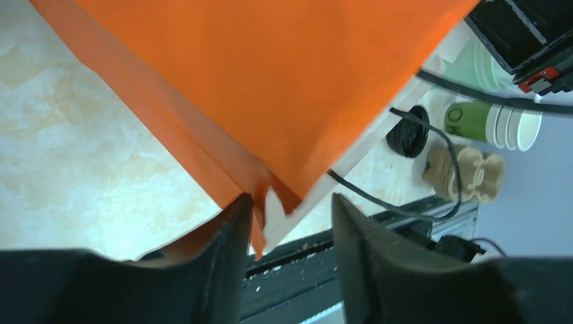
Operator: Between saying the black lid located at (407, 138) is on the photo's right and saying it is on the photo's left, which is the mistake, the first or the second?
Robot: The second.
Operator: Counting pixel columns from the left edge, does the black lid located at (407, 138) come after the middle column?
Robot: Yes.
